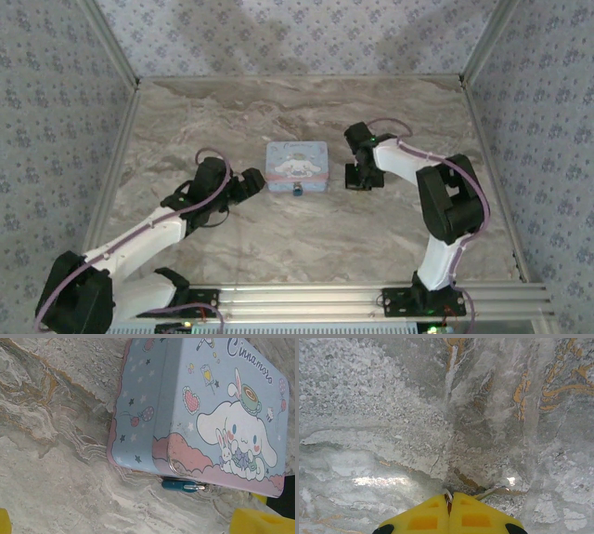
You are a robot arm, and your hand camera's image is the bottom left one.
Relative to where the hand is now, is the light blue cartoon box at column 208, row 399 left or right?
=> right
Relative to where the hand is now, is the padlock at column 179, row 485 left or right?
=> right
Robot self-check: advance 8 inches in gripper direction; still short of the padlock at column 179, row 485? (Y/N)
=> N
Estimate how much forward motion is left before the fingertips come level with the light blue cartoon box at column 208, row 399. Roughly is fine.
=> 9 centimeters
